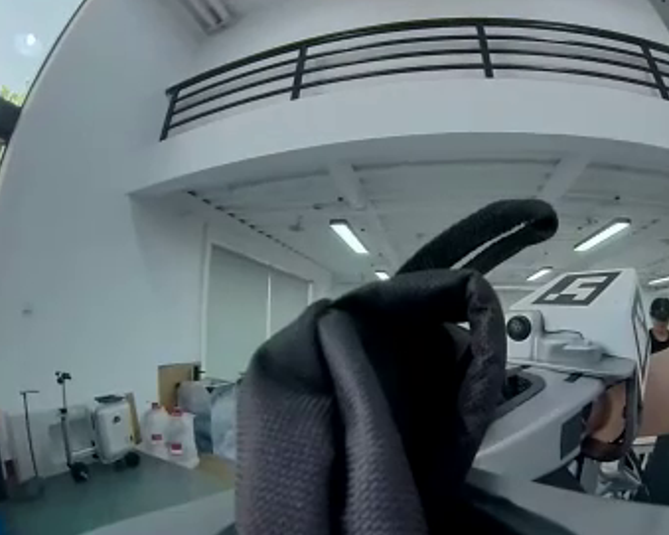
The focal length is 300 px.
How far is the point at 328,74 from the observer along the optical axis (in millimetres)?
2322

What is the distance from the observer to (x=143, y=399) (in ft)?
8.153

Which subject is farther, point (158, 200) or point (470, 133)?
point (158, 200)

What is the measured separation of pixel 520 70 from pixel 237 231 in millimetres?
3616

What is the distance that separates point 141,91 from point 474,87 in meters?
2.978

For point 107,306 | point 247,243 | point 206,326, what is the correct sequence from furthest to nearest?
point 247,243, point 206,326, point 107,306

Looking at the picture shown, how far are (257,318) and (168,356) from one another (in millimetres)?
1684

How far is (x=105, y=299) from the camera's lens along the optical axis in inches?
91.18

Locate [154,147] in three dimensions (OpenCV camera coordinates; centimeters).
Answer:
(-167.5, -115.4, 261.4)

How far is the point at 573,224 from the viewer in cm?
305.6

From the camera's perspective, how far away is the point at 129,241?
259.4cm

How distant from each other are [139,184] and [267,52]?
1.657 meters

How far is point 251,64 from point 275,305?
341.5cm

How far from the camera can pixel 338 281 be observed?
19.713 ft

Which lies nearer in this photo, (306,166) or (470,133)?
(470,133)

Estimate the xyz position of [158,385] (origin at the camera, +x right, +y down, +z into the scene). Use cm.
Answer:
(-177.4, 110.1, 264.2)

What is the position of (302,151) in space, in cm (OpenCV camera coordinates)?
(-22.6, -80.8, 206.6)

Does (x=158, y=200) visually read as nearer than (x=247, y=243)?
Yes

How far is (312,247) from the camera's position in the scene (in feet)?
16.753

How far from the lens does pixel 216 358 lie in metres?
3.537

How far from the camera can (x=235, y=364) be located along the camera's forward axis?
387.6cm

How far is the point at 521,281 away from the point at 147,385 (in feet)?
19.915

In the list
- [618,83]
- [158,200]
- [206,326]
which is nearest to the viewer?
[618,83]
